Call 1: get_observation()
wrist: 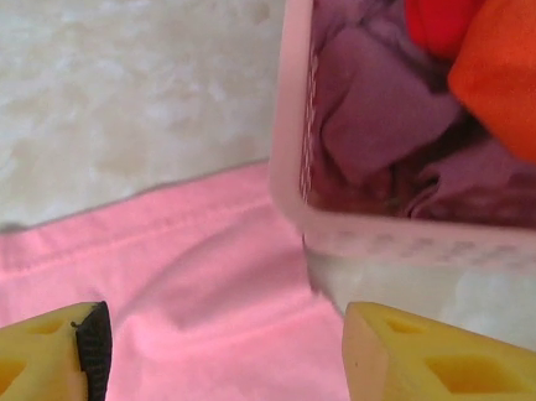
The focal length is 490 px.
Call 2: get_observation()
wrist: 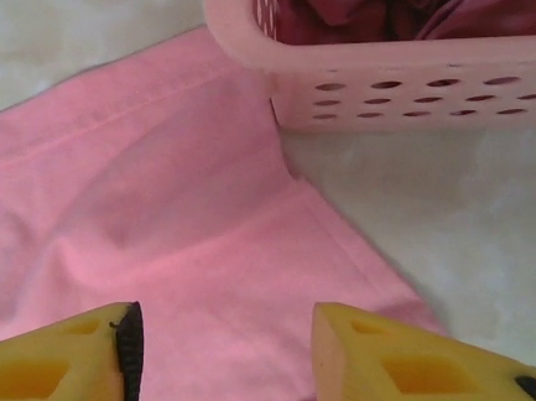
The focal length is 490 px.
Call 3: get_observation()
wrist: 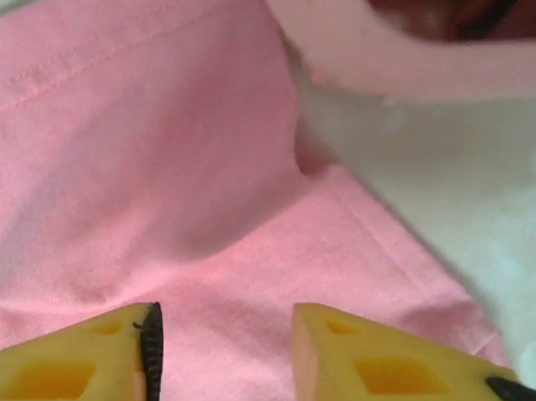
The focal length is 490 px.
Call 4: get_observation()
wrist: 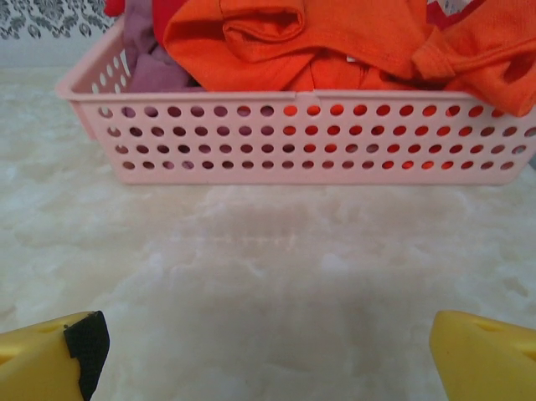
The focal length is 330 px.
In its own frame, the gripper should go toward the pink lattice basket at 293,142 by 1.7 cm to the right and 1.3 cm up.
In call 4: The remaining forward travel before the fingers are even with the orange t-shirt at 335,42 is 16.5 cm.
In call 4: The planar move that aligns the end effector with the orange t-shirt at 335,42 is 4.3 cm to the right and 7.5 cm up.
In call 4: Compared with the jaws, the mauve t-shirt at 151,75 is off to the left.
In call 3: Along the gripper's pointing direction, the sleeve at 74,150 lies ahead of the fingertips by 5.5 cm.
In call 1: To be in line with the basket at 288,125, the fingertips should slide 2.4 cm to the right.
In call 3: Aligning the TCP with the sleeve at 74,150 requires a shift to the left.
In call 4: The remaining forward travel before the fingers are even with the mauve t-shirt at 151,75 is 19.3 cm.
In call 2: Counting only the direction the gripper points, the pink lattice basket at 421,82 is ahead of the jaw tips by 5.2 cm.
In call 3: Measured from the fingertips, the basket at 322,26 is 6.3 cm away.
